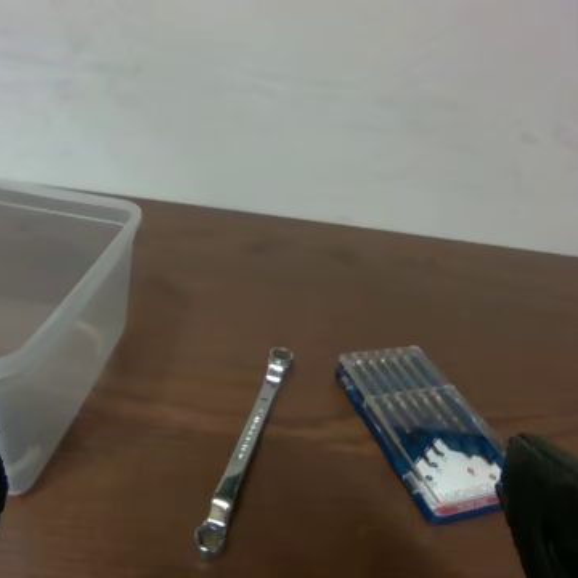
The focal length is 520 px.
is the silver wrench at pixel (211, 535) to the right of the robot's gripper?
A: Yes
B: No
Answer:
B
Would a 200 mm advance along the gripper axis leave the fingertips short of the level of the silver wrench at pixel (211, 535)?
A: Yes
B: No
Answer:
B
